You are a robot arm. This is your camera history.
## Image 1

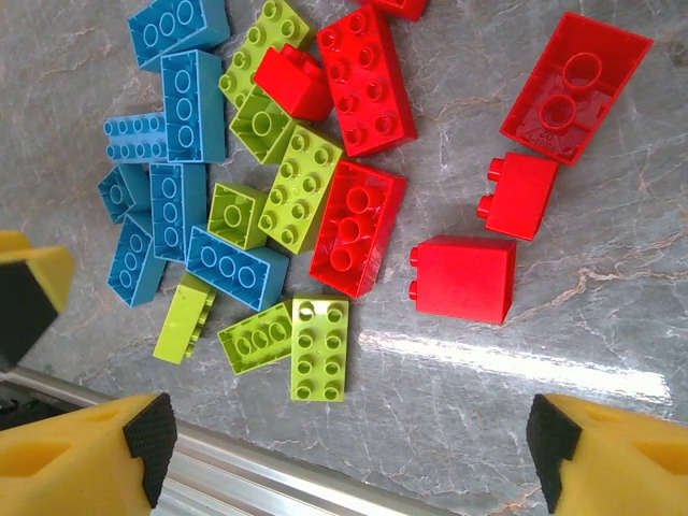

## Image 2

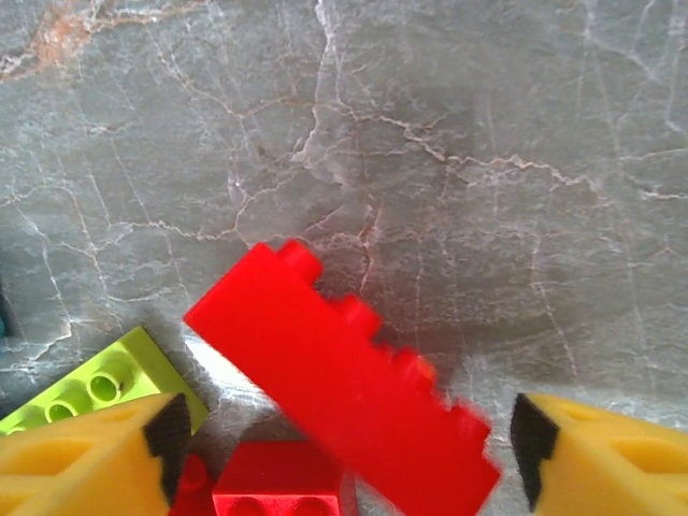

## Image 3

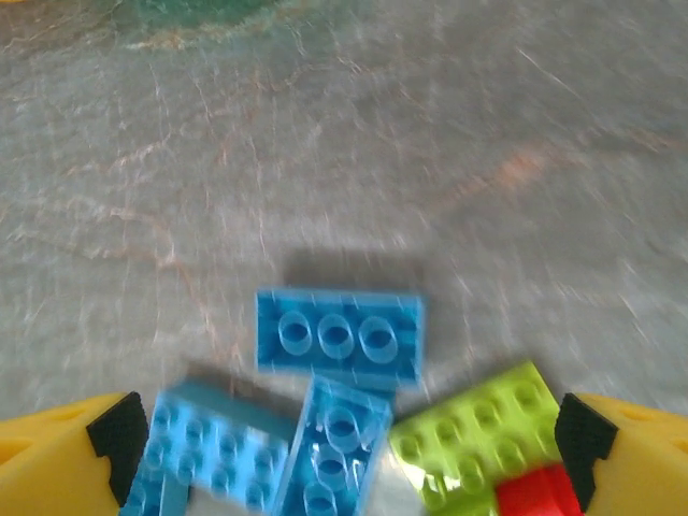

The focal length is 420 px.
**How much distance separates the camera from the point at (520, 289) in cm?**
15.9

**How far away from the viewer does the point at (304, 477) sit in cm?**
16.3

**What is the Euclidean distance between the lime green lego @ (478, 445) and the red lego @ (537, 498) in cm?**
2.5

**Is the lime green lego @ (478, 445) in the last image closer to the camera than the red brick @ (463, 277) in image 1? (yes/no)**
Yes.

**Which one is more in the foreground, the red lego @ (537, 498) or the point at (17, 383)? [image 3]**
red lego @ (537, 498)

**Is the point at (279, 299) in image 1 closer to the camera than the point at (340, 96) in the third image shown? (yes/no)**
No.

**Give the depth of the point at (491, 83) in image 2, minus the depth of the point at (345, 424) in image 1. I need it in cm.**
-17.3

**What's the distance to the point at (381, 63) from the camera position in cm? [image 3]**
16.9

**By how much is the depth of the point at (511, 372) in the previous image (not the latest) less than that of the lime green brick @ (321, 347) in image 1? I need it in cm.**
14.0

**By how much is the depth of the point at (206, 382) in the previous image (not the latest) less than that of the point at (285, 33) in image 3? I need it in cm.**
6.3

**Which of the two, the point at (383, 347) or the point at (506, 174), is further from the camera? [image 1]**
point at (383, 347)

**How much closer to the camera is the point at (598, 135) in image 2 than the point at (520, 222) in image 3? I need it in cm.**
7.0

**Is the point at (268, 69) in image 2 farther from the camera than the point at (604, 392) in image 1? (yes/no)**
No.

